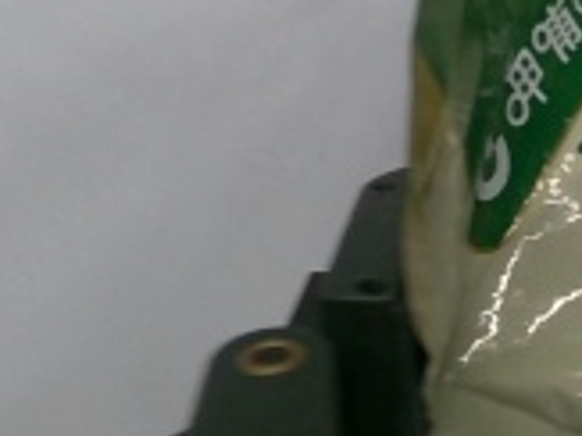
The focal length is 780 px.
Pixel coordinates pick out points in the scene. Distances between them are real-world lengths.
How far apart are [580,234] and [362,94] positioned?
54 millimetres

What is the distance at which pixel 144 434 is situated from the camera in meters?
0.125

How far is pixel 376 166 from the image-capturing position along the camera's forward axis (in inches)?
5.23

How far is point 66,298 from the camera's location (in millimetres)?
137

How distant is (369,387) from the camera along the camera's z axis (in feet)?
0.241

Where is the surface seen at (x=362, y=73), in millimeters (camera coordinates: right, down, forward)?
(13, -26, 140)

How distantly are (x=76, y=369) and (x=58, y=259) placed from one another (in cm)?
1.9

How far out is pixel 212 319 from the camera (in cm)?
13.0

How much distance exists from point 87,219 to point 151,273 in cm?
1.6

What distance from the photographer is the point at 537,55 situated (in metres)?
0.104

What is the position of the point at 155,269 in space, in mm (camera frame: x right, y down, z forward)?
(-21, 8, 135)

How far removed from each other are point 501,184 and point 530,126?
1.1 cm

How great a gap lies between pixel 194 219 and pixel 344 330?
68mm

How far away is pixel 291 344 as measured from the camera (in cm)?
7.1

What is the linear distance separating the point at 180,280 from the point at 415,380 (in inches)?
2.56

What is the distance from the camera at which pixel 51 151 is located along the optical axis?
14.8cm

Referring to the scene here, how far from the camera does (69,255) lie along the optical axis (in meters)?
0.140

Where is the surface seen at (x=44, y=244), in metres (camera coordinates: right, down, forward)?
(-0.039, 0.004, 0.142)
